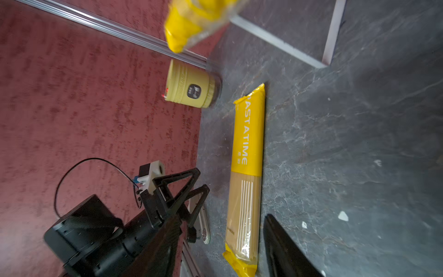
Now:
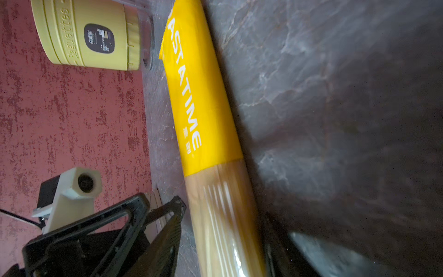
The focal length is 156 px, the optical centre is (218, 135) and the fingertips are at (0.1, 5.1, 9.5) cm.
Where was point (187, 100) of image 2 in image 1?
[245, 142]
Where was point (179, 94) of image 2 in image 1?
[240, 136]
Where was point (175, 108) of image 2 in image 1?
[235, 141]
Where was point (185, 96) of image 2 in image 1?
[244, 139]
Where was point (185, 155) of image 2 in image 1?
[235, 163]
